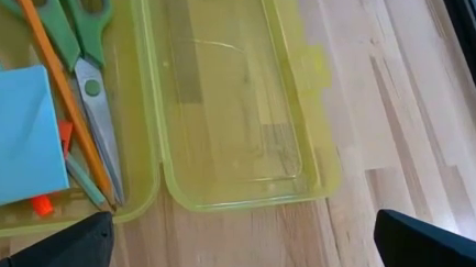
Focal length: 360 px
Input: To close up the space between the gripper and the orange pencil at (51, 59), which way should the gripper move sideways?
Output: left
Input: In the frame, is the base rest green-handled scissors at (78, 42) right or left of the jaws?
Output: left
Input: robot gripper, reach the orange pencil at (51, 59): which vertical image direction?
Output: up
